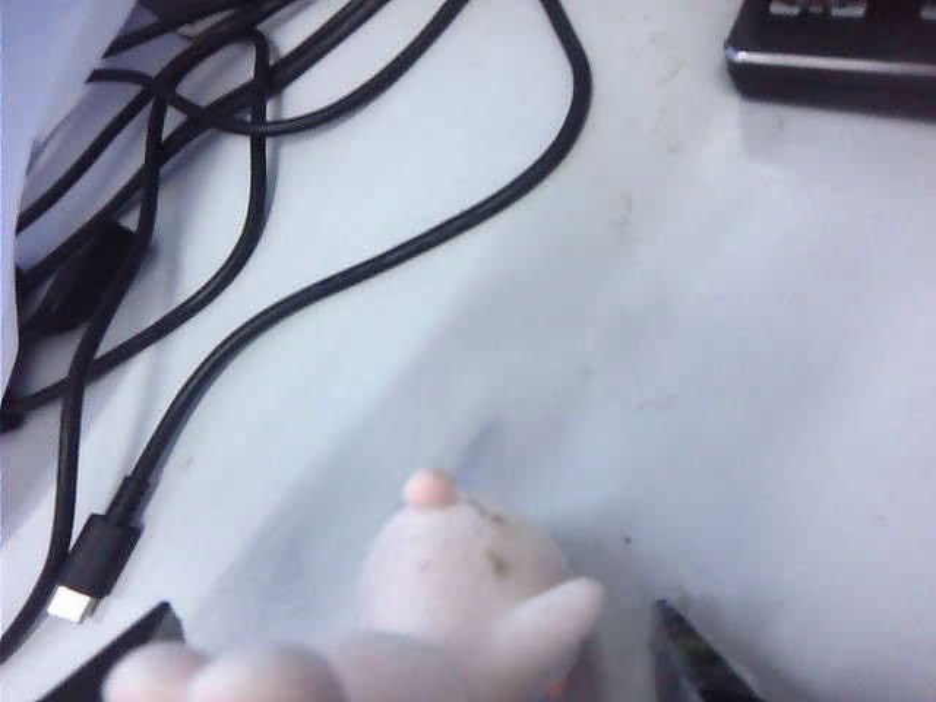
[request] I need to line up with the pale pink-and-white plush bunny doll. How far sideways?
[reply] 9 millimetres right
[request] From this vantage point, how far off is the pale pink-and-white plush bunny doll?
[reply] 85 millimetres
